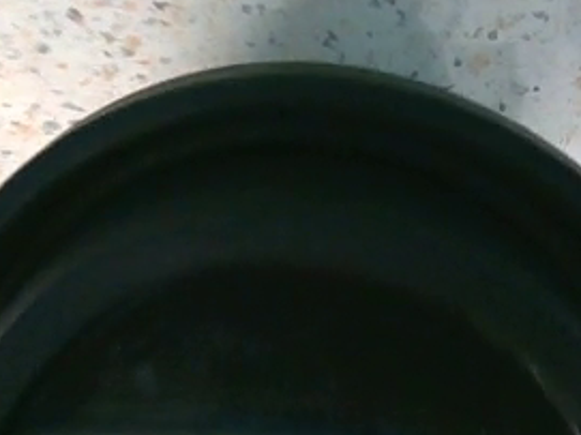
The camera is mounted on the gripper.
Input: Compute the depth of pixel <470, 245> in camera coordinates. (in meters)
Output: 0.074 meters
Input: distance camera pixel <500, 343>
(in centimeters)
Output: 7.4 centimeters
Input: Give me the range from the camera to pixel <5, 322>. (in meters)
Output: 0.079 meters
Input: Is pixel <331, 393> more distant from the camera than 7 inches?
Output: no
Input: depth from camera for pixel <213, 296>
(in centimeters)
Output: 7.4 centimeters
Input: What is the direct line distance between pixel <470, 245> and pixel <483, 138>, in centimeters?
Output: 1.2 centimeters
